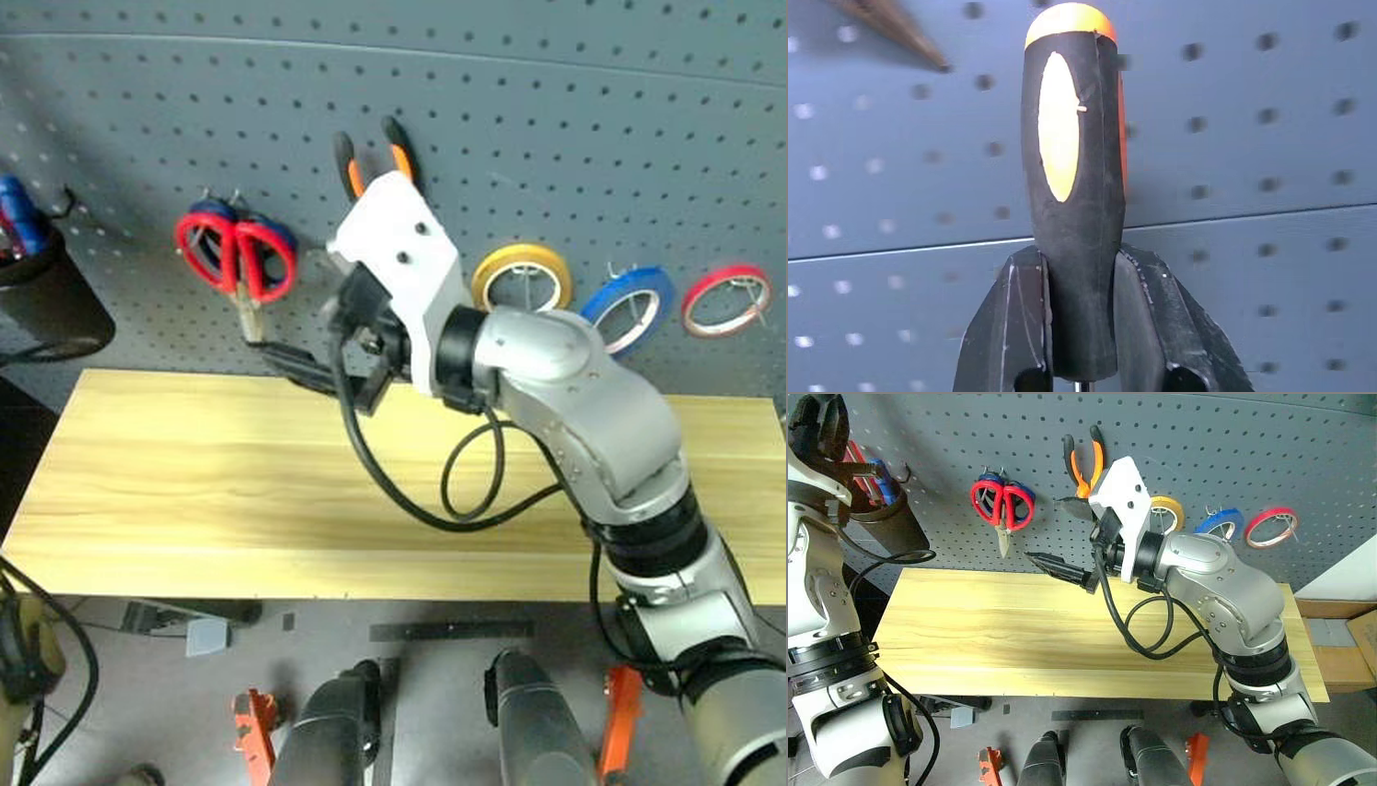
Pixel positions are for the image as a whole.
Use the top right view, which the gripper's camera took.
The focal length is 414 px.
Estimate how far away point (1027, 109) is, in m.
0.092
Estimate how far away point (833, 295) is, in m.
0.179
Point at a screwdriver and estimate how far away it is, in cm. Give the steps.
Location: (1069, 179)
Opposite edges: (1034, 231), (1121, 227)
Size in pixels = √((1121 - 1034)² + (231 - 227)²) = 87 px
True size ≈ 1.9 cm
Depth = focal length · true size / size in pixels = 414 · 1.9 / 87 = 9.0 cm
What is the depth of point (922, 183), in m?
0.169
